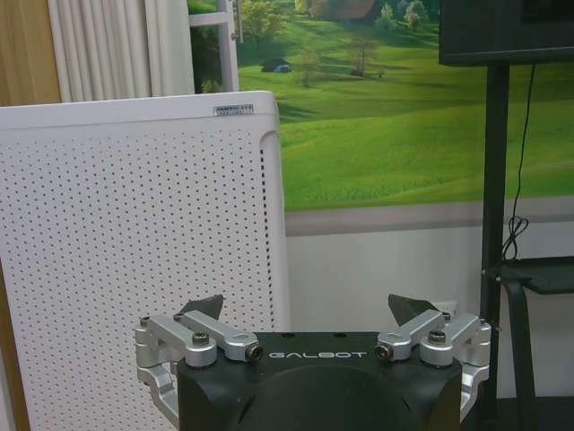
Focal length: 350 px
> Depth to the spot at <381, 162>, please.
The depth is 45.0in.
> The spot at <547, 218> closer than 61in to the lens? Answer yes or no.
Yes
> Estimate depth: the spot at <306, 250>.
Close to 47.1in.
